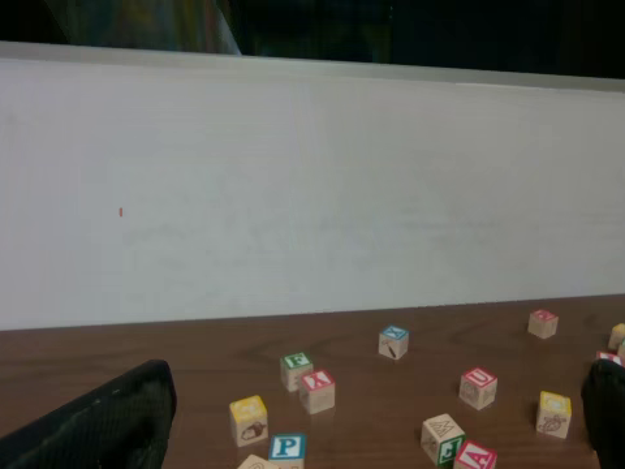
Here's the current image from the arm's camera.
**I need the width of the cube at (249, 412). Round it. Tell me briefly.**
Best guess: 0.03 metres.

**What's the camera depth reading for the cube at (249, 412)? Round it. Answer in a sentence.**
Its depth is about 0.41 metres.

